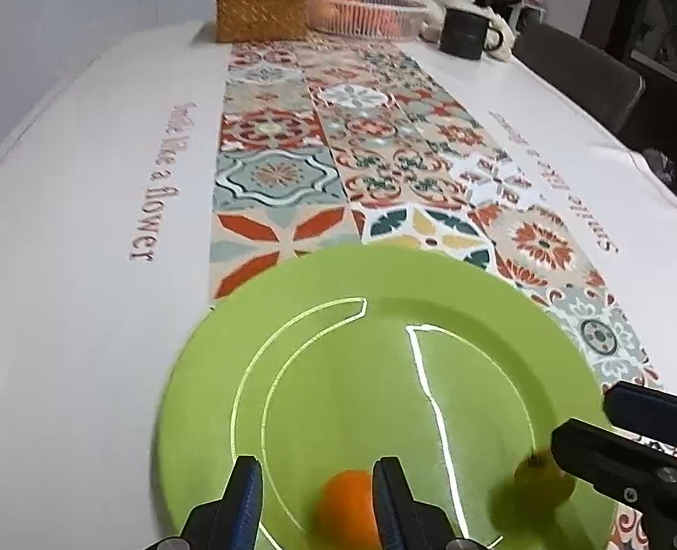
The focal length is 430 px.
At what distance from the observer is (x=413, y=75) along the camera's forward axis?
1.928 feet

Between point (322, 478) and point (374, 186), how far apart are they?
0.781 ft

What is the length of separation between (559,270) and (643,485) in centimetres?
23.6

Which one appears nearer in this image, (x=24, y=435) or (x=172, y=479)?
(x=172, y=479)

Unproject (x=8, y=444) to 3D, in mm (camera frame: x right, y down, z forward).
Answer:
(-171, 78, 162)

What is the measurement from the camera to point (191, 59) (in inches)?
23.38

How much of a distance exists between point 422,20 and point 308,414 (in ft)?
2.818

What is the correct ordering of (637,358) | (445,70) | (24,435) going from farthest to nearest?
(445,70)
(637,358)
(24,435)

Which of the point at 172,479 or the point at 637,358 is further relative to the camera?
the point at 637,358

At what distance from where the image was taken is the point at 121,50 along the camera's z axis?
26.96 inches

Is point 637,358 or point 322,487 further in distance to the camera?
point 637,358

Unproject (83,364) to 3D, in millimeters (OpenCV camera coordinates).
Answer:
(-139, 43, 202)

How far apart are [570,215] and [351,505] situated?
336mm

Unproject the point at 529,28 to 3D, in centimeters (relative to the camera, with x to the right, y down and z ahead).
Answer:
(43.2, -58.8, 80.6)

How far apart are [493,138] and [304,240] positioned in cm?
29.3

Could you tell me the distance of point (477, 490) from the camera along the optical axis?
0.169 metres

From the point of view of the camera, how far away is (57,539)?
134mm

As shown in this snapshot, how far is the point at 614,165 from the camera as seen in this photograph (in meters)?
0.487

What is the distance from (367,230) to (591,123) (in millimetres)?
546

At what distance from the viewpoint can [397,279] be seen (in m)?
0.243

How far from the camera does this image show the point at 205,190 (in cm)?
32.2

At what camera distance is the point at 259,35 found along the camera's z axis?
674mm

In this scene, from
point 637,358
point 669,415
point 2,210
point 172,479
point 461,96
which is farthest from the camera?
point 461,96
